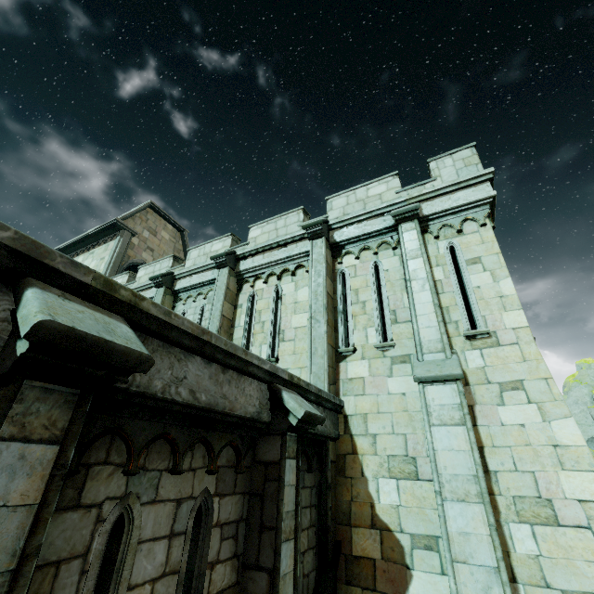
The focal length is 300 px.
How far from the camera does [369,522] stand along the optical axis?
5543 mm

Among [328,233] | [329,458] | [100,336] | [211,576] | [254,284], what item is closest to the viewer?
[100,336]

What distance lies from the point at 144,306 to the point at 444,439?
5320 mm

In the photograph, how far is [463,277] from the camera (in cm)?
702

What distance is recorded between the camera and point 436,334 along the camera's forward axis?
6.39 m

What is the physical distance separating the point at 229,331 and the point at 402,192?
6.84 meters

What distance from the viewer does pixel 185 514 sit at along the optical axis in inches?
122

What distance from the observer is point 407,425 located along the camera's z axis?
19.9 ft

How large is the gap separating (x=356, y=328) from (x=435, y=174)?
4950 mm

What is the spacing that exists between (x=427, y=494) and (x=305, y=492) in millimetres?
2199

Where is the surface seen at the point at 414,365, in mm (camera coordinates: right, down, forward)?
(2468, 1434, 6242)

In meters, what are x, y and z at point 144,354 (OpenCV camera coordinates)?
(-1.10, 0.41, 2.13)

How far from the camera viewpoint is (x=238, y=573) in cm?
356

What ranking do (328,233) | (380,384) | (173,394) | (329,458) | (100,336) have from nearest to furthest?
(100,336), (173,394), (329,458), (380,384), (328,233)

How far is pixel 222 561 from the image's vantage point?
11.1 ft

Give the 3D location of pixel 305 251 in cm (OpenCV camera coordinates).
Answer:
(28, -143, 946)

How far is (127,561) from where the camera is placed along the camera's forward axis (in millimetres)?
2521

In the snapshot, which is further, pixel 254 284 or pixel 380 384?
pixel 254 284

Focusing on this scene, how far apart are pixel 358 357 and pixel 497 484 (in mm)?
3395

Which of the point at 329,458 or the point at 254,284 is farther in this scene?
the point at 254,284

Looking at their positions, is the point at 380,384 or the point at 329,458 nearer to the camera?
the point at 329,458

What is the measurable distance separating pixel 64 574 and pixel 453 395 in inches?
225

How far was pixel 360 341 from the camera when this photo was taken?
7500 millimetres
